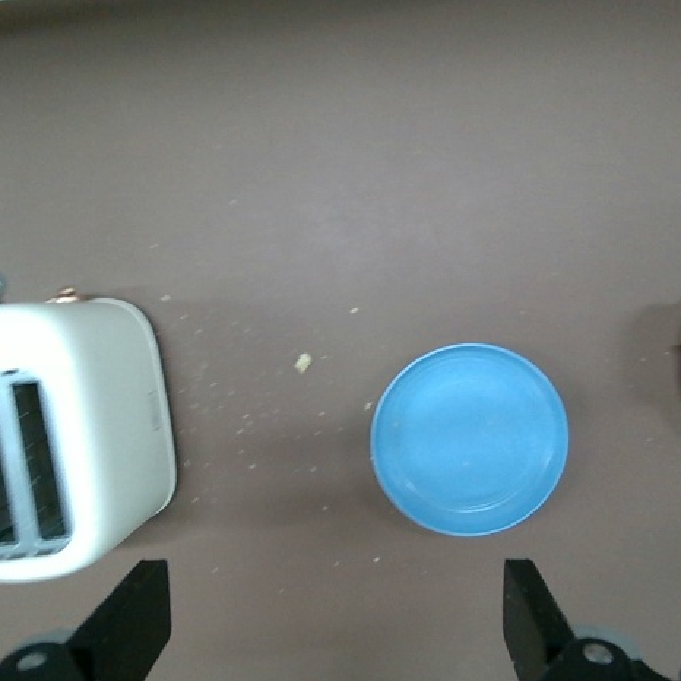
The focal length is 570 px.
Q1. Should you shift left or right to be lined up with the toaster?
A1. left

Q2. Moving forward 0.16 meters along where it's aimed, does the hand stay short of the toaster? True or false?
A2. true

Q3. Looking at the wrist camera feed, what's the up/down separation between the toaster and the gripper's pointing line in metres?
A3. 0.004 meters up

